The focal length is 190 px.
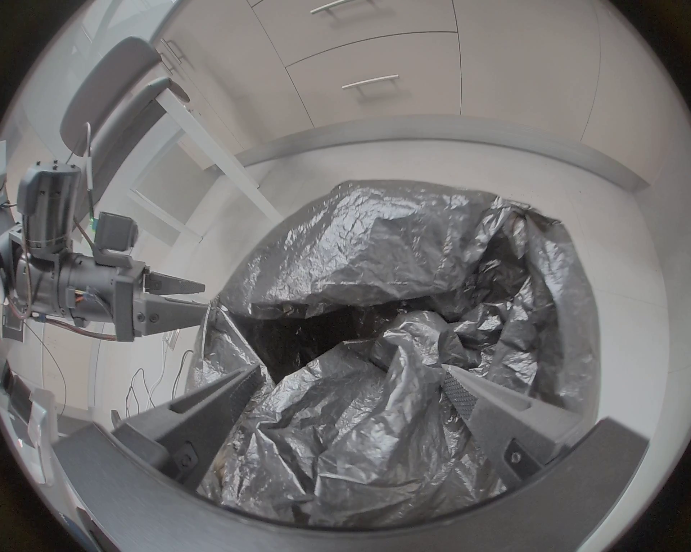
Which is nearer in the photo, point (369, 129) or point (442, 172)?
point (442, 172)

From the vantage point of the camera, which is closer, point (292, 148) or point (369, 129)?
point (369, 129)

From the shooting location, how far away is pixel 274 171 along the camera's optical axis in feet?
2.310

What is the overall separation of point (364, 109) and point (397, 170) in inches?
8.43

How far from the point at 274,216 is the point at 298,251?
38.5 cm

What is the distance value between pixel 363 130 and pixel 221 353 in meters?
0.721

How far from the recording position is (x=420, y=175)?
44.2cm

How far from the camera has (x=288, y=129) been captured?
21.77 inches

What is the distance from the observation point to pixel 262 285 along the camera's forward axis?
100 millimetres

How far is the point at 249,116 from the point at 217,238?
482mm

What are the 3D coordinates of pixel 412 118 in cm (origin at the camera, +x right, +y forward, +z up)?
(20.5, 43.7, 47.6)

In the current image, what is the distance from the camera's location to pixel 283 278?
95mm

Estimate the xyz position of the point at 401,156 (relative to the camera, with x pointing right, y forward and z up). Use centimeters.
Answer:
(17.5, 49.8, 36.9)

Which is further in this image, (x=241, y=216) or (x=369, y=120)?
(x=241, y=216)

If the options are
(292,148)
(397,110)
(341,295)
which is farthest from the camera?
(292,148)

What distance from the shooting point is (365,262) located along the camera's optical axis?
86 mm

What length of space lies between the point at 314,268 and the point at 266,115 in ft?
2.467

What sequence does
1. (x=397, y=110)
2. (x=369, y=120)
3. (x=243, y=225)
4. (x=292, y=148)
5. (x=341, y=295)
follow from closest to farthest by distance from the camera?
(x=341, y=295)
(x=397, y=110)
(x=369, y=120)
(x=243, y=225)
(x=292, y=148)

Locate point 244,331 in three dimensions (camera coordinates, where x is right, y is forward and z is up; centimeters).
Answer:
(-6.6, 11.0, -3.6)

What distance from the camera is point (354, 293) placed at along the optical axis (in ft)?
0.285

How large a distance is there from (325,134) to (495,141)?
1.924ft

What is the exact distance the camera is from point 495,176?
0.370m

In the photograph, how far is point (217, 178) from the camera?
3.075 feet
